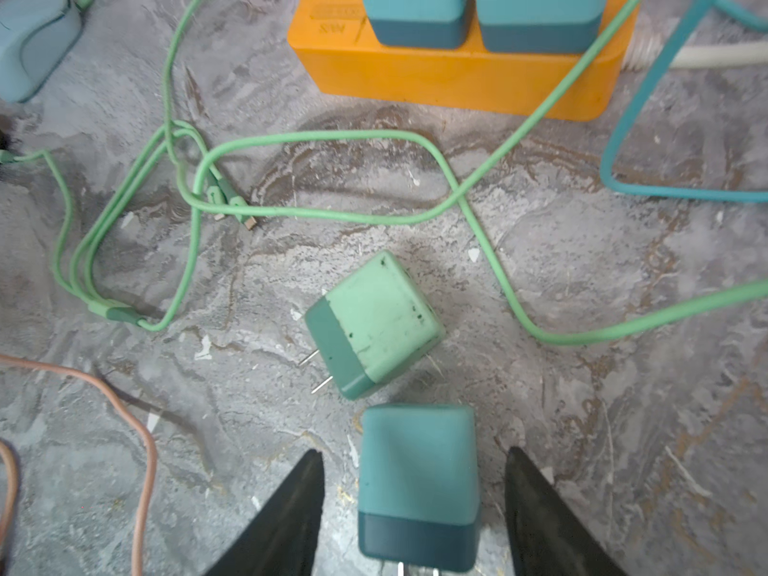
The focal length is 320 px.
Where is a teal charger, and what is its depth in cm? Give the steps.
Location: (417, 474)
Edge pixels: (359, 487), (479, 488)
Size in the image = √((479 − 359)² + (488 − 487)²) = 120 px
Real size ≈ 4.1 cm
Depth = focal length × real size / size in the image = 320 × 4.1 / 120 = 10.9 cm
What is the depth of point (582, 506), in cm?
11.7
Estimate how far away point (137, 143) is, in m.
0.239
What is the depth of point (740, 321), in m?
0.115
